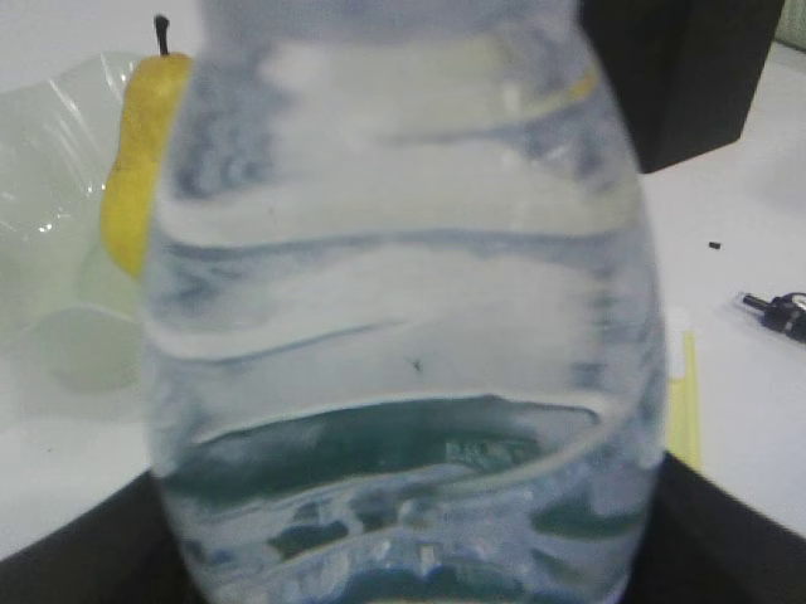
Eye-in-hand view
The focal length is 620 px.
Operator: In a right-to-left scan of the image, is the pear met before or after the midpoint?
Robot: after
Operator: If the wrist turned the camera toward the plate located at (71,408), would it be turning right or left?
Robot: left
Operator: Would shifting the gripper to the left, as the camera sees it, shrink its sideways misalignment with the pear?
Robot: yes
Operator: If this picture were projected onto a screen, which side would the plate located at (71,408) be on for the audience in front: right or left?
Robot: left
